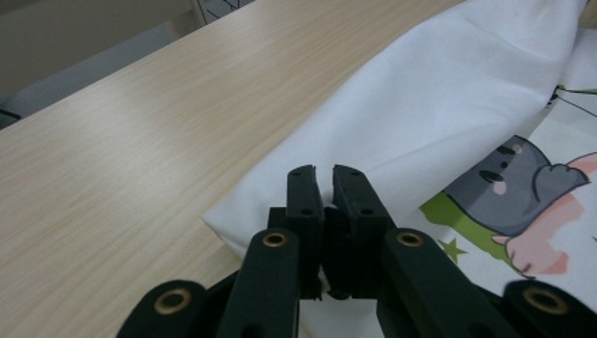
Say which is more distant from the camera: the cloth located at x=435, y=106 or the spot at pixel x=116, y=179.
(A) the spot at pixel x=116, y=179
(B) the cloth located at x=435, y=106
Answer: A
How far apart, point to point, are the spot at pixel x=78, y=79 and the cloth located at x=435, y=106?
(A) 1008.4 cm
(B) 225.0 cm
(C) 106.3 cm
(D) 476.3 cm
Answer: B
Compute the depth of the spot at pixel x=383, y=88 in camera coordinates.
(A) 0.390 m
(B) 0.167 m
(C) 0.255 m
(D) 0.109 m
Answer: B
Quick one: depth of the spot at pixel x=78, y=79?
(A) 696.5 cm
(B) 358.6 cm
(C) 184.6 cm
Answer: C
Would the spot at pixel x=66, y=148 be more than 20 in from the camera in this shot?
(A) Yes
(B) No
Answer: B
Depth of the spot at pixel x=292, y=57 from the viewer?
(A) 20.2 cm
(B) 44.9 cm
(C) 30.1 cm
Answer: C
